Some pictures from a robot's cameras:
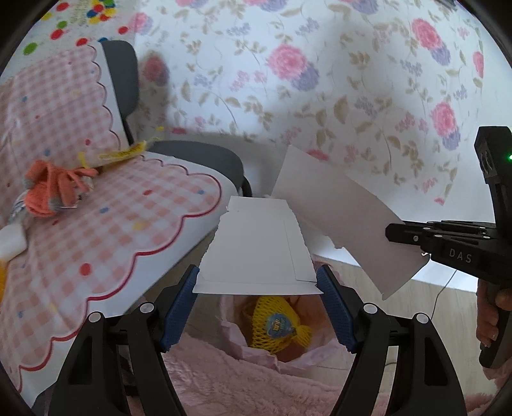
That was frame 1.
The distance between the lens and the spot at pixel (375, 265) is 18 cm.
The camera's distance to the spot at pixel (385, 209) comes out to 17 cm.
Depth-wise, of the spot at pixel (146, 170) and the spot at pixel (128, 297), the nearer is the spot at pixel (128, 297).
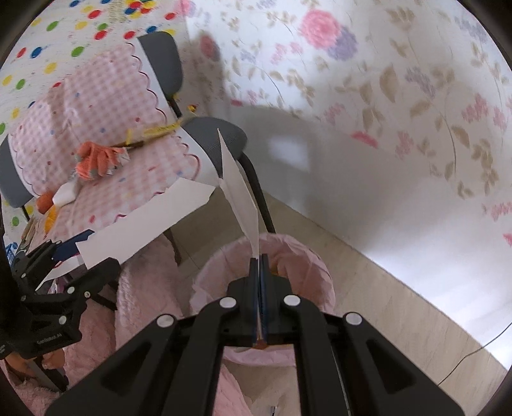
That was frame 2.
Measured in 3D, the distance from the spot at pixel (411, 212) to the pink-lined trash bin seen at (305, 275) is 33 cm.
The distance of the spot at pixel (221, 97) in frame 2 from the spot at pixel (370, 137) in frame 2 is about 61 cm.
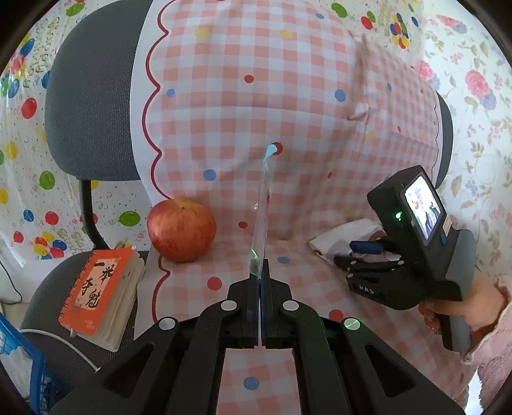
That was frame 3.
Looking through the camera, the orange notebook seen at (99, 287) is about 13 cm away.
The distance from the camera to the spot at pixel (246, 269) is 21 cm.
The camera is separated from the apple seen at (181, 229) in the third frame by 19 cm.
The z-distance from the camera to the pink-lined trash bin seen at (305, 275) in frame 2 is 39 cm.
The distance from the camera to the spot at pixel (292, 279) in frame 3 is 21 cm.
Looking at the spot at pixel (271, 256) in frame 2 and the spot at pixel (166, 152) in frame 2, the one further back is the spot at pixel (271, 256) in frame 2.
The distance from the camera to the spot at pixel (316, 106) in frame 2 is 44 cm.
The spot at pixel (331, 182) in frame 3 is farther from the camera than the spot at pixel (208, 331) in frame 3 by 20 cm.
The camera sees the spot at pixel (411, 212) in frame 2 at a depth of 39 cm.
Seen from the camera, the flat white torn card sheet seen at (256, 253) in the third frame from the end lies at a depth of 14 cm.
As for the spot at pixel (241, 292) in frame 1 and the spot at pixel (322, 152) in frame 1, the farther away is the spot at pixel (322, 152) in frame 1.
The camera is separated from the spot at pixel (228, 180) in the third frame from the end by 30 cm.
